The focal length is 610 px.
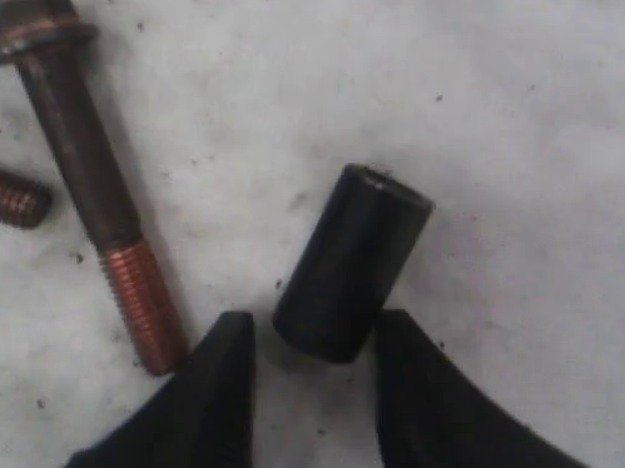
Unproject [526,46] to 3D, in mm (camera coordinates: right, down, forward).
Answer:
(41, -36, 116)

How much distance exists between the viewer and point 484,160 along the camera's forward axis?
12.0 centimetres

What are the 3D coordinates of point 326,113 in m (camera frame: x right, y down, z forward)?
(0.003, -0.024, 0.118)

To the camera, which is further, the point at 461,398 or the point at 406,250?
the point at 406,250

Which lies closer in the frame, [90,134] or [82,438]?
[90,134]

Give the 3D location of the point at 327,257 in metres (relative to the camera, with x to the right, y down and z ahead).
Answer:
(0.003, 0.004, 0.112)

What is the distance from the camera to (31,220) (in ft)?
0.379

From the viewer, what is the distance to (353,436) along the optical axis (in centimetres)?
13.2

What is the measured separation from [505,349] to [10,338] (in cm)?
10.0

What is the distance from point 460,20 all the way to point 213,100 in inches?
1.96

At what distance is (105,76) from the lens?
0.381ft

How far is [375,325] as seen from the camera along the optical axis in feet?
0.404

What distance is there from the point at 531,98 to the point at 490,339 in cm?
4.9

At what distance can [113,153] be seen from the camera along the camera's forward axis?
0.372ft

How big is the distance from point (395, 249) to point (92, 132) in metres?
0.058

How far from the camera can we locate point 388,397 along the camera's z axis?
10.6 centimetres

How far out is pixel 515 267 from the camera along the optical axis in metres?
0.124

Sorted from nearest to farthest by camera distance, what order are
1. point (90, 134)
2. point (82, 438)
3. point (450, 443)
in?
1. point (450, 443)
2. point (90, 134)
3. point (82, 438)

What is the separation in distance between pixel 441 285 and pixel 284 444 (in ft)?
0.152

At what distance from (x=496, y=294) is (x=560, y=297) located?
0.013m

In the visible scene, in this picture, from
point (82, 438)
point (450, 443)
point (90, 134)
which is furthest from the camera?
point (82, 438)

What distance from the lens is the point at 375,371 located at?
12.1 cm

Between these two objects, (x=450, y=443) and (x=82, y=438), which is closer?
(x=450, y=443)
